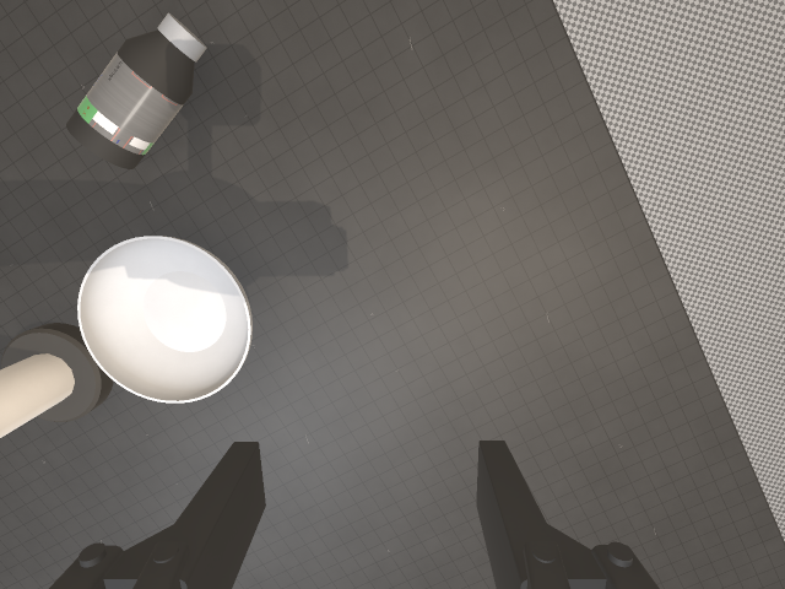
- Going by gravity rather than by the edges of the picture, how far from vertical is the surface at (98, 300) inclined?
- 35°.
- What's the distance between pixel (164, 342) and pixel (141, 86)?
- 210 millimetres.
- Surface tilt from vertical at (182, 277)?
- 89°.
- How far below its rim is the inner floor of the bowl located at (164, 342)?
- 33 millimetres.
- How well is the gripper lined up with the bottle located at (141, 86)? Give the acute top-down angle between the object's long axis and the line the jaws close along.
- 46°.
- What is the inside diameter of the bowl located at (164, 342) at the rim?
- 137 millimetres.
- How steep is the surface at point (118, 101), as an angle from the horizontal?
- 11°.
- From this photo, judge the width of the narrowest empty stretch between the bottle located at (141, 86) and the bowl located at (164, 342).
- 53 millimetres.
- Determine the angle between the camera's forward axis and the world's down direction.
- 13°.
